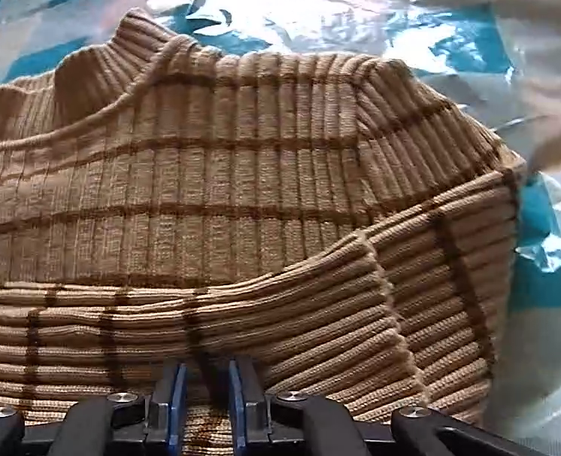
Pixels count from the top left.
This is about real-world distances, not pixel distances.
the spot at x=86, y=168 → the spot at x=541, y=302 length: 6.9 in
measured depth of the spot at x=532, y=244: 6.8 in
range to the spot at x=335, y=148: 7.7 in
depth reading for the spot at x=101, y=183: 8.3 in
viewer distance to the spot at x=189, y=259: 7.2 in
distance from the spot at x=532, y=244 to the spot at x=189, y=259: 4.5 in
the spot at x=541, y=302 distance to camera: 6.3 in
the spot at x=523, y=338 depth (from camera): 6.1 in
